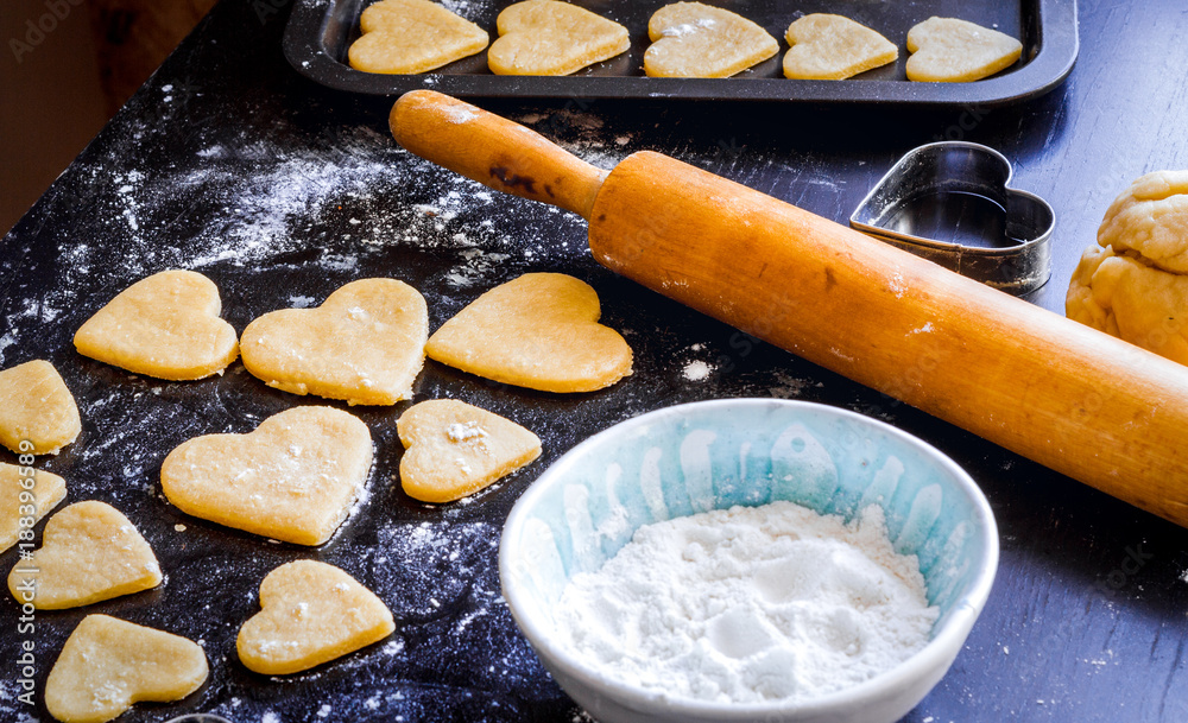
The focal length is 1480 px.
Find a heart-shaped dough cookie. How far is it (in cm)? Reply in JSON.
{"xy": [275, 474], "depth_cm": 45.2}
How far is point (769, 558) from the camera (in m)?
0.389
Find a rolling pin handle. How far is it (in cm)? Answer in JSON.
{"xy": [493, 150], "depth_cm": 53.2}
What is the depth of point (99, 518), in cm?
44.3
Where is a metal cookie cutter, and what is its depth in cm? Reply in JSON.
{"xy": [961, 215], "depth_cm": 53.2}
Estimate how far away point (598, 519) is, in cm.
39.9
